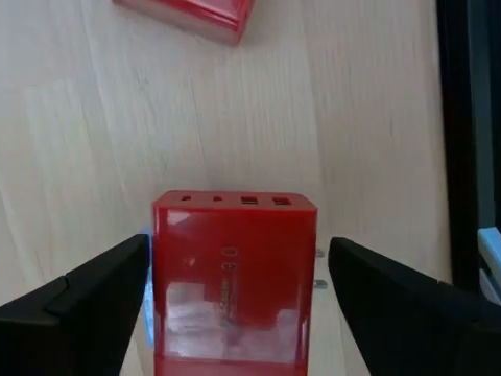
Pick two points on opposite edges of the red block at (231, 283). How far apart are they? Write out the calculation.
Real size ≈ 4.4 cm
Endpoints: (153, 283), (312, 283)
Size in pixels = 312 − 153 = 159 px
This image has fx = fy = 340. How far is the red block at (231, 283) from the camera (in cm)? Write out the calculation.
Distance = focal length × real size ÷ size in pixels = 340 × 4.4 ÷ 159 = 9.4 cm
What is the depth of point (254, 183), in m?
0.142
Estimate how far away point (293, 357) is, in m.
0.096
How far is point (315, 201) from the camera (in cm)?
14.2
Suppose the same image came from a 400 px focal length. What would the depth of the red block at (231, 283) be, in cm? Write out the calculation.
Distance = focal length × real size ÷ size in pixels = 400 × 4.4 ÷ 159 = 11.1 cm
